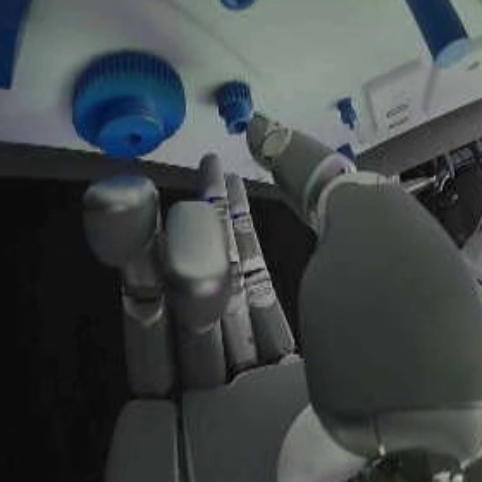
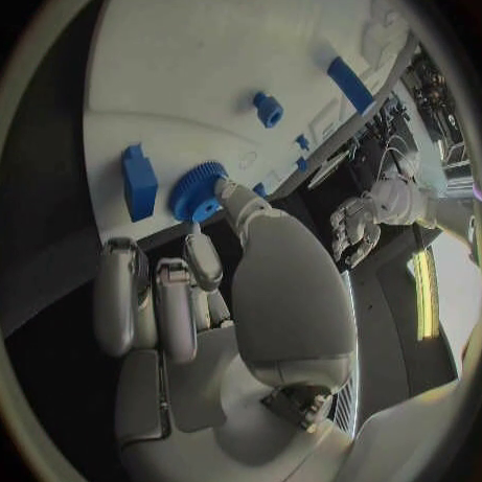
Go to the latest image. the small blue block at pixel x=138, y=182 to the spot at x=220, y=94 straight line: 5.8 cm
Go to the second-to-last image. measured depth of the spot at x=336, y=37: 10.7 cm
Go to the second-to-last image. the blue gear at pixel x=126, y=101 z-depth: 10.4 cm
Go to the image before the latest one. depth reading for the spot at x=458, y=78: 13.5 cm
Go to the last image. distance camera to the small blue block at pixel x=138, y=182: 5.1 cm
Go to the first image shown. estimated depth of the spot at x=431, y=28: 5.2 cm
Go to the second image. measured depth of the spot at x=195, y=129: 7.8 cm
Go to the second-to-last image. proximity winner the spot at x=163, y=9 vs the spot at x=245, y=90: The spot at x=163, y=9
